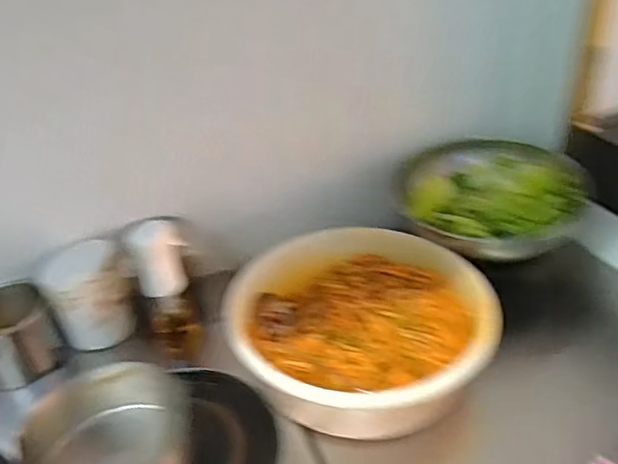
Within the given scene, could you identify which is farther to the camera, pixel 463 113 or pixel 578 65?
pixel 463 113

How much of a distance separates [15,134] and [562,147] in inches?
39.27

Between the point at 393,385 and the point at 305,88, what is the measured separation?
0.694 m

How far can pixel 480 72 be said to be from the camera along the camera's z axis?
1.070 meters

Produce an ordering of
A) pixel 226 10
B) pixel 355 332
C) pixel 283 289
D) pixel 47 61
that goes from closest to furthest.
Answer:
pixel 355 332 < pixel 283 289 < pixel 47 61 < pixel 226 10

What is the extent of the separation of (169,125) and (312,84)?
1.008 feet

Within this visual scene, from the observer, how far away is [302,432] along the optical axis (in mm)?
724

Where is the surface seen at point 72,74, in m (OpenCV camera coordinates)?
(-0.441, -0.293, 1.031)

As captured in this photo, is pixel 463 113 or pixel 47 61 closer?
pixel 47 61

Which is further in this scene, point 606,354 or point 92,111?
point 92,111

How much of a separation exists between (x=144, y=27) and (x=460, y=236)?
69.4 centimetres

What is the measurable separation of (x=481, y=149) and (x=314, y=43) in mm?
390

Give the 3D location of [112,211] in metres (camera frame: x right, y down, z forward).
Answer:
(-0.412, -0.042, 1.166)

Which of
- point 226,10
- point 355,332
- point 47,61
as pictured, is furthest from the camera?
point 226,10

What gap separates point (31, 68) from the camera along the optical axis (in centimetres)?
98.6

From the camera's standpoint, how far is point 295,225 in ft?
4.151

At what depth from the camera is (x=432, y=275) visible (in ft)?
2.813

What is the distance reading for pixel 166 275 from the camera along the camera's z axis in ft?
2.639

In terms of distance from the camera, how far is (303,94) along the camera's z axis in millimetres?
1173

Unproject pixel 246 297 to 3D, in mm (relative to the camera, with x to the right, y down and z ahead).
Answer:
(-90, 94, 810)

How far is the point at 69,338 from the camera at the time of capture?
842mm

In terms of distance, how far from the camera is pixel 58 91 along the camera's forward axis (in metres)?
1.034

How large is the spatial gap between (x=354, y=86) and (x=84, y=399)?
2.569 feet
